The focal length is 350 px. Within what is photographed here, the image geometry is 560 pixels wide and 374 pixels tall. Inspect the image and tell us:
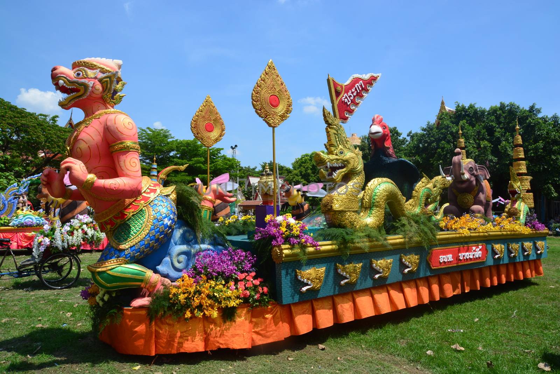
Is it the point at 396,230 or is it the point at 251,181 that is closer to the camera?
the point at 396,230

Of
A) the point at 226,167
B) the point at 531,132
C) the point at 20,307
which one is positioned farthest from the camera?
the point at 226,167

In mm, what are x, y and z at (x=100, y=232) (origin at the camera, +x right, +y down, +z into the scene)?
(-3949, 1009, 7734)

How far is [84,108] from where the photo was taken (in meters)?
3.79

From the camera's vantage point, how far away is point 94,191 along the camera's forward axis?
3367 millimetres

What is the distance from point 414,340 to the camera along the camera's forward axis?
14.9 ft

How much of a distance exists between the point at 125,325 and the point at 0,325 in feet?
8.86

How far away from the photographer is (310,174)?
3078 centimetres

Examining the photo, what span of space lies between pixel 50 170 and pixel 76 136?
0.50 meters

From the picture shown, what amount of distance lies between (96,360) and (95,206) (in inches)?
62.5

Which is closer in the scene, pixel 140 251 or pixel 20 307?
pixel 140 251

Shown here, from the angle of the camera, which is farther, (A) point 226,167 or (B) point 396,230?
(A) point 226,167

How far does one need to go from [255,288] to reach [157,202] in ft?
4.78

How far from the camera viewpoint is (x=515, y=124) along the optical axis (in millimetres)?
18812

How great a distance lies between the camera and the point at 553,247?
538 inches

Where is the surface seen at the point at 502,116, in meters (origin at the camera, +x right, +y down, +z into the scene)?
(12.64, -3.99, 19.94)

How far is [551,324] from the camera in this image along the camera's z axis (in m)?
5.17

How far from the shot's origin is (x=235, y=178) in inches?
1146

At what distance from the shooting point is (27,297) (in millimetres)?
6453

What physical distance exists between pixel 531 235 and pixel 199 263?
755 cm

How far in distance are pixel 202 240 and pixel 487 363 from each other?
3528 millimetres

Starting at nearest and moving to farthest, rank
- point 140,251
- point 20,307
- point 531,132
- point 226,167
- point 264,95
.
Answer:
point 140,251
point 264,95
point 20,307
point 531,132
point 226,167

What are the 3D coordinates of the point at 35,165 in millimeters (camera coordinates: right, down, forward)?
(-14382, -1254, 20641)
